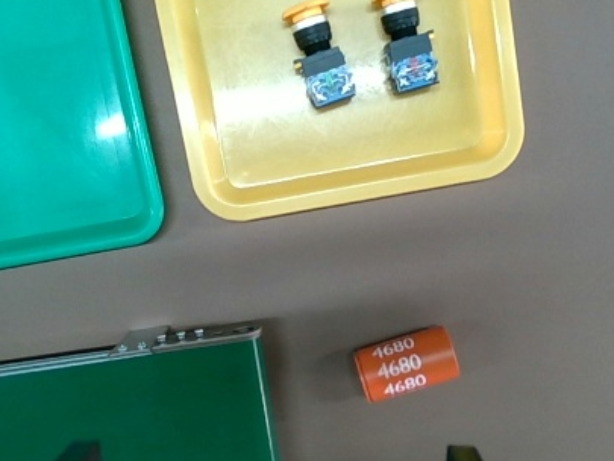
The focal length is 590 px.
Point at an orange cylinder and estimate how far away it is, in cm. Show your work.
Location: (407, 364)
Edge pixels: (361, 377), (454, 349)
Apparent size = sqrt((454 - 361)**2 + (377 - 349)**2) = 97 px
Actual size ~ 7.9 cm
Distance from the camera = focal length * actual size / apparent size = 590 * 7.9 / 97 = 48.1 cm
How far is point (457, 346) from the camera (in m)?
0.51
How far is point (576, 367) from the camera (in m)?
0.52
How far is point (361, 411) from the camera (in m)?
0.52
